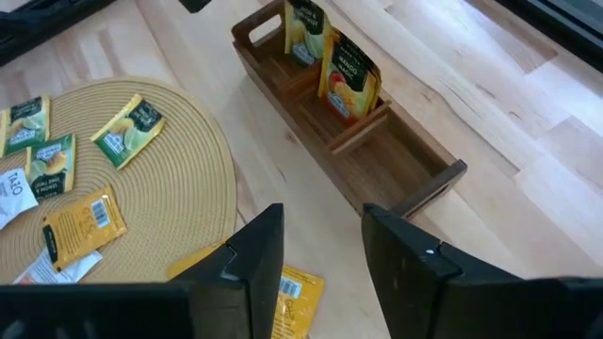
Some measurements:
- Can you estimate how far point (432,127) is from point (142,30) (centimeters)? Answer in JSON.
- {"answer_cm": 40.3}
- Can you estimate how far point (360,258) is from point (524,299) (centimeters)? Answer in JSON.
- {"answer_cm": 23.0}
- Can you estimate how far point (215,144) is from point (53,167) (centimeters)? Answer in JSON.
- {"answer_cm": 19.5}
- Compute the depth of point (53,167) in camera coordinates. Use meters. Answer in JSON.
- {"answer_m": 0.352}
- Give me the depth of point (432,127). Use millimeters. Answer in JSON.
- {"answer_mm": 297}
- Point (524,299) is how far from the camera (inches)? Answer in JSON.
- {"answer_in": 1.7}
